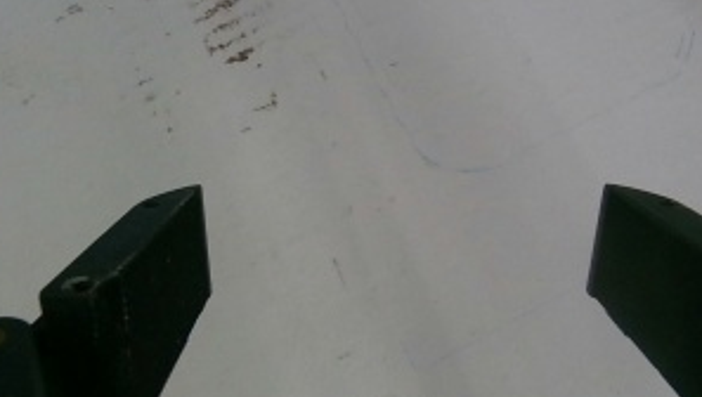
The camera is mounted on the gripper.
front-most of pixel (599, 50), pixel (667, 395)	Pixel (667, 395).
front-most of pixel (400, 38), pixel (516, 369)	Pixel (516, 369).
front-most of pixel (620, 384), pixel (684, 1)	Pixel (620, 384).
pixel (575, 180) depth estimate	266 mm.
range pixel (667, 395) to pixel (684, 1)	216 mm.
